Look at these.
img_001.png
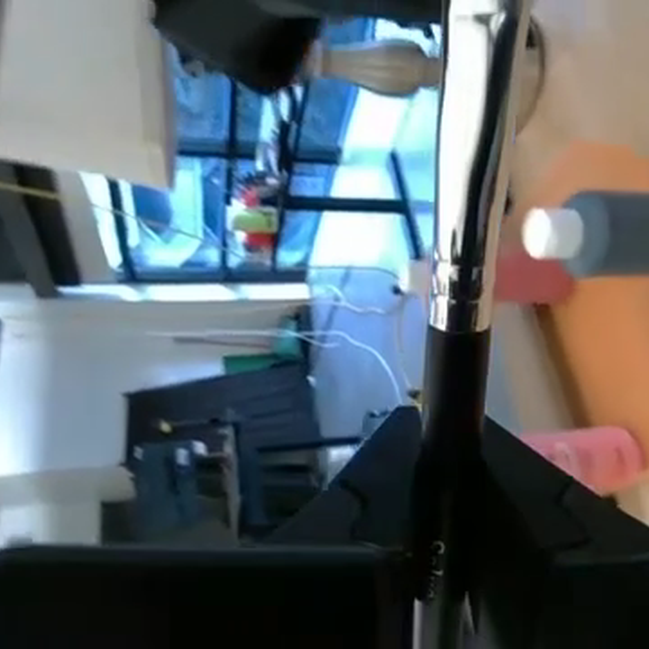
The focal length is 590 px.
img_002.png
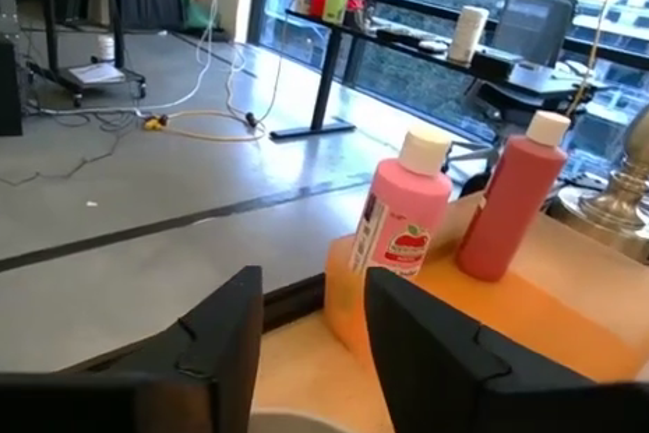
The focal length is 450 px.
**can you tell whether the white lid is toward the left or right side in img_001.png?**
right

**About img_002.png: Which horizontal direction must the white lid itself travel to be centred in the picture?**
left

